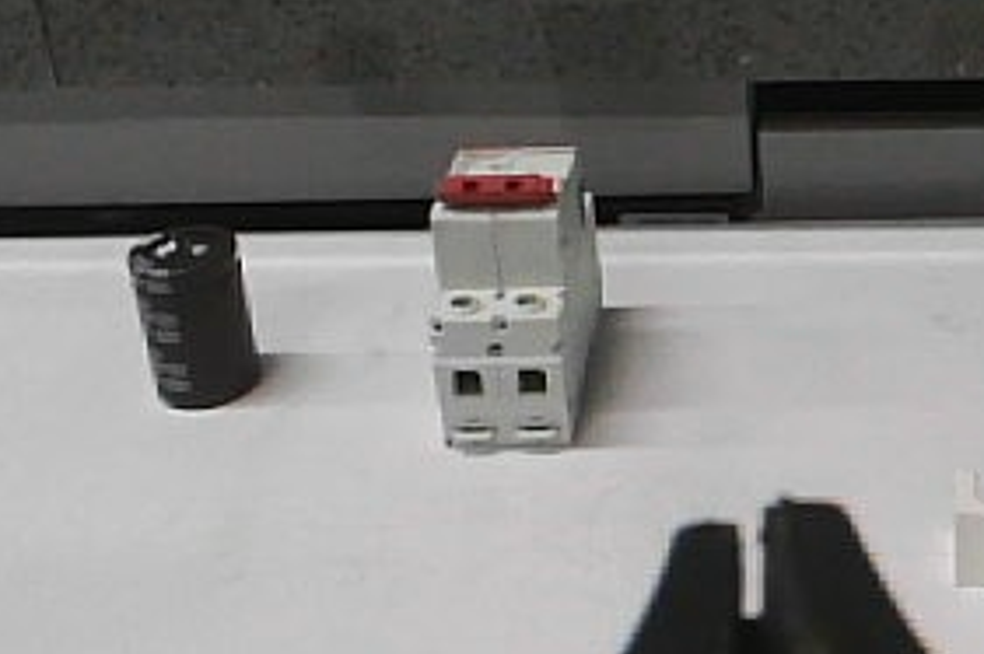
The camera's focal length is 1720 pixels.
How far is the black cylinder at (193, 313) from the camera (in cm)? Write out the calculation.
Actual span ≈ 5.3 cm
Opposite edges: (177, 228), (211, 407)
Span in the image = sqrt((211 - 177)^2 + (407 - 228)^2) = 182 px
Distance = focal length * actual span / span in the image = 1720 * 5.3 / 182 = 50.1 cm
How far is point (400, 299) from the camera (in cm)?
56.0
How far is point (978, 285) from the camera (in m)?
0.552
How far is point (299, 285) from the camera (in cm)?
57.0
